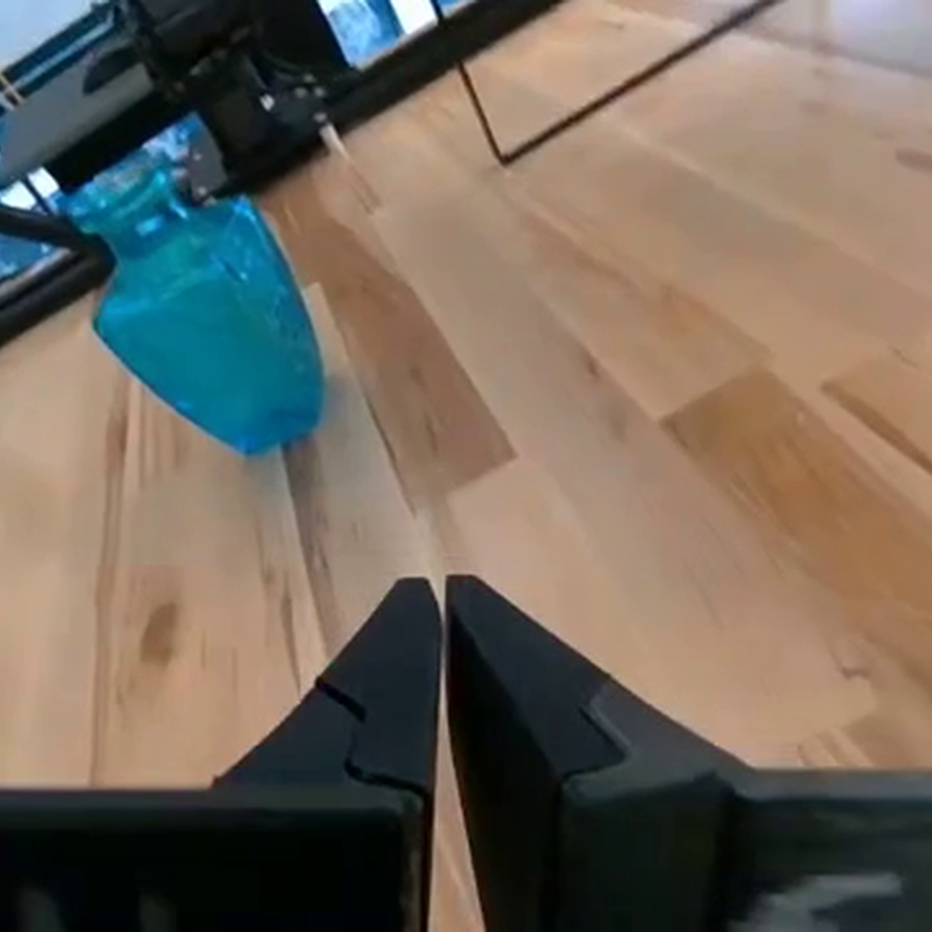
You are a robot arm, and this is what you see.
Q1. From the camera, how far is the blue vase near (200, 319)?
A1. approx. 33.2 cm

Q2. What is the longest measurement of the blue vase near (200, 319)?
A2. approx. 12.9 cm

Q3. How much jaw opening does the blue vase near (200, 319) require?
A3. approx. 8.1 cm

